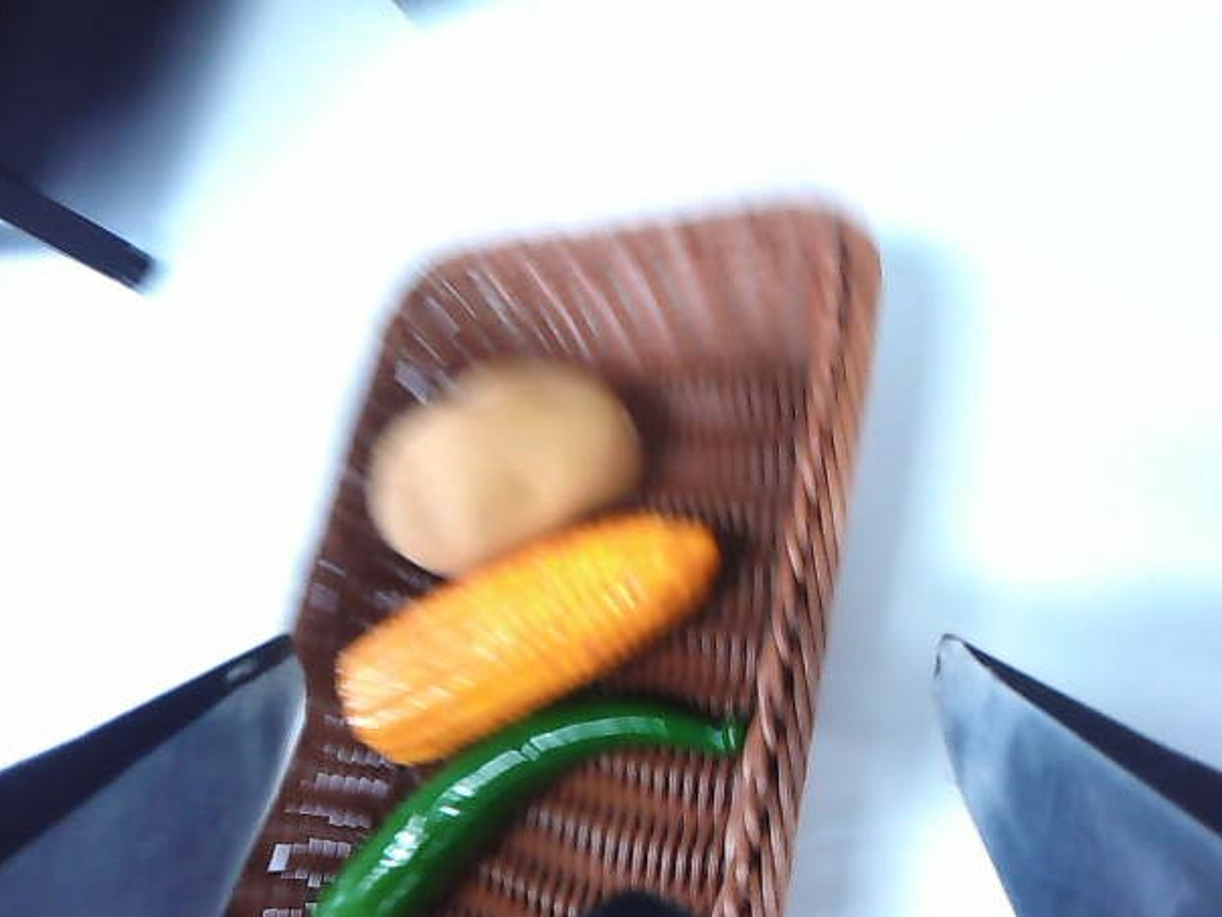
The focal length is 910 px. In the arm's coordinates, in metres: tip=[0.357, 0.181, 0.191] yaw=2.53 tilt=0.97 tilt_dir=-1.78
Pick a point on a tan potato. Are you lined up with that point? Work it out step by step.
Tan potato: pixel (506, 462)
Going straight down, the gripper lands at: (901, 816)
Gap right in the image ≈ -0.090 m
Gap up in the image ≈ 0.101 m
Image right, in the arm's axes = (cos(yaw), sin(yaw)) = (cos(2.53), sin(2.53)) = (-0.819, 0.574)
Image up, in the arm's axes = (-sin(yaw), cos(yaw)) = (-0.574, -0.819)
Move = gap right × image right + gap up × image up = -0.090 × (-0.819, 0.574) + 0.101 × (-0.574, -0.819) = (0.016, -0.134) m
Goal = tip + move = (0.357, 0.181) + (0.016, -0.134) = (0.373, 0.047) m
Length of the move = √(0.016² + (-0.134)²) = 0.135 m
Lined up (within 0.02 m)? 0.135 ≥ 0.02, so no
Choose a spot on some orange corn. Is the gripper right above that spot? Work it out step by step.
Orange corn: pixel (529, 630)
Going straight down, the gripper lands at: (901, 816)
Gap right in the image ≈ -0.093 m
Gap up in the image ≈ 0.052 m
Image right, in the arm's axes = (cos(yaw), sin(yaw)) = (cos(2.53), sin(2.53)) = (-0.819, 0.574)
Image up, in the arm's axes = (-sin(yaw), cos(yaw)) = (-0.574, -0.819)
Move = gap right × image right + gap up × image up = -0.093 × (-0.819, 0.574) + 0.052 × (-0.574, -0.819) = (0.046, -0.096) m
Goal = tip + move = (0.357, 0.181) + (0.046, -0.096) = (0.403, 0.085) m
Length of the move = √(0.046² + (-0.096)²) = 0.106 m
Lined up (within 0.02 m)? 0.106 ≥ 0.02, so no
